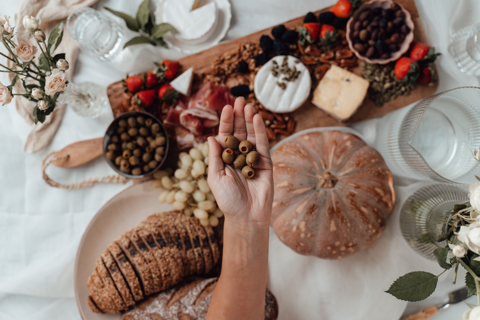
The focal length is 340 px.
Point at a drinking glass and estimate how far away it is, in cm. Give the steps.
Position in the image: (428, 216)
Edges: (411, 246), (448, 184)
Size in pixels = √((448 − 411)² + (246 − 184)²) = 72 px
Physical size ≈ 11.5 cm
Depth = focal length × physical size / size in pixels = 340 × 11.5 / 72 = 54.3 cm
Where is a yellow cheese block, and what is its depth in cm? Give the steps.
Position in the image: (340, 92)
Edges: (315, 105), (366, 79)
Size in pixels = √((366 − 315)² + (105 − 79)²) = 57 px
Physical size ≈ 10.6 cm
Depth = focal length × physical size / size in pixels = 340 × 10.6 / 57 = 63.2 cm
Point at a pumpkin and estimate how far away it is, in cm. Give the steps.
Position in the image: (330, 194)
Edges: (319, 132), (340, 257)
Size in pixels = √((340 − 319)² + (257 − 132)²) = 127 px
Physical size ≈ 20.6 cm
Depth = focal length × physical size / size in pixels = 340 × 20.6 / 127 = 55.1 cm
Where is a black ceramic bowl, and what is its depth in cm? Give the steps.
Position in the image: (114, 132)
Edges: (119, 116), (150, 174)
Size in pixels = √((150 − 119)² + (174 − 116)²) = 66 px
Physical size ≈ 12.3 cm
Depth = focal length × physical size / size in pixels = 340 × 12.3 / 66 = 63.4 cm
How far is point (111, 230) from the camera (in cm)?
66.6
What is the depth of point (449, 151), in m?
0.568
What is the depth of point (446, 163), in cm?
56.5
